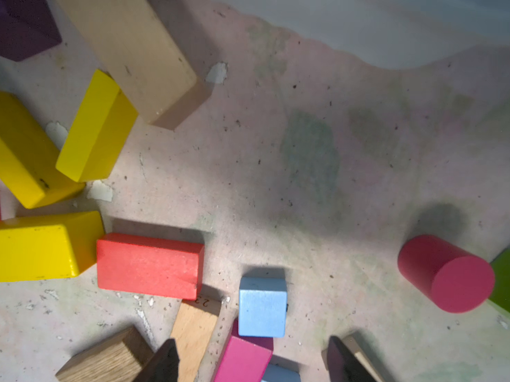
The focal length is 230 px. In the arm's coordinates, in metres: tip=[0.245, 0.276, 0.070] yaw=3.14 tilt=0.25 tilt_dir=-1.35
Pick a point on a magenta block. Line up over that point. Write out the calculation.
Magenta block: pixel (247, 352)
Spot straight below the gripper: (252, 290)
Error right in the image ≈ -0.003 m
Error up in the image ≈ -0.040 m
Image right, in the arm's axes = (cos(yaw), sin(yaw)) = (cos(3.14), sin(3.14)) = (-1.000, 0.002)
Image up, in the arm's axes = (-sin(yaw), cos(yaw)) = (-0.002, -1.000)
Move = error right * image right + error up * image up = -0.003 * (-1.000, 0.002) + (-0.040) * (-0.002, -1.000) = (0.003, 0.040) m
Goal = tip + move = (0.245, 0.276) + (0.003, 0.040) = (0.248, 0.316) m
Distance to move = sqrt(0.003^2 + 0.040^2) = 0.040 m
Lined up already (within 0.02 m)? 0.040 >= 0.02, so no
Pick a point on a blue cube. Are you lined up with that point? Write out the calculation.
Blue cube: pixel (263, 293)
Spot straight below the gripper: (252, 290)
Error right in the image ≈ 0.006 m
Error up in the image ≈ -0.001 m
Image right, in the arm's axes = (cos(yaw), sin(yaw)) = (cos(3.14), sin(3.14)) = (-1.000, 0.002)
Image up, in the arm's axes = (-sin(yaw), cos(yaw)) = (-0.002, -1.000)
Move = error right * image right + error up * image up = 0.006 * (-1.000, 0.002) + (-0.001) * (-0.002, -1.000) = (-0.006, 0.001) m
Goal = tip + move = (0.245, 0.276) + (-0.006, 0.001) = (0.239, 0.277) m
Distance to move = sqrt((-0.006)^2 + 0.001^2) = 0.006 m
Lined up (within 0.02 m)? 0.006 < 0.02, so yes
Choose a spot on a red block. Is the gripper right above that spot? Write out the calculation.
Red block: pixel (141, 264)
Spot straight below the gripper: (252, 290)
Error right in the image ≈ -0.065 m
Error up in the image ≈ 0.015 m
Image right, in the arm's axes = (cos(yaw), sin(yaw)) = (cos(3.14), sin(3.14)) = (-1.000, 0.002)
Image up, in the arm's axes = (-sin(yaw), cos(yaw)) = (-0.002, -1.000)
Move = error right * image right + error up * image up = -0.065 * (-1.000, 0.002) + 0.015 * (-0.002, -1.000) = (0.065, -0.015) m
Goal = tip + move = (0.245, 0.276) + (0.065, -0.015) = (0.310, 0.261) m
Distance to move = sqrt(0.065^2 + (-0.015)^2) = 0.067 m
Lined up (within 0.02 m)? 0.067 >= 0.02, so no
